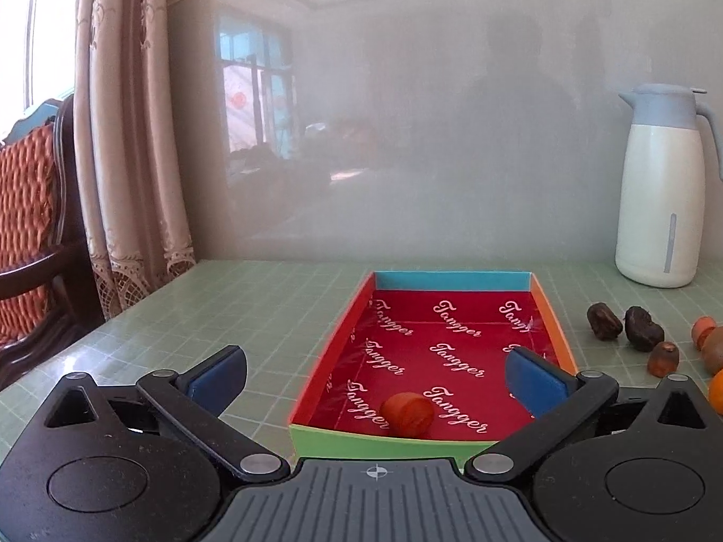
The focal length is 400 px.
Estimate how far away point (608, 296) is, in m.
0.429
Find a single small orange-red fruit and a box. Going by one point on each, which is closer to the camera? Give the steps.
Single small orange-red fruit: at (408, 413), depth ~ 24.7 cm
Box: at (341, 440), depth ~ 18.5 cm
Comparison: 18.5 < 24.7
Answer: box
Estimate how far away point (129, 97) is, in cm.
57.2
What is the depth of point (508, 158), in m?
0.555
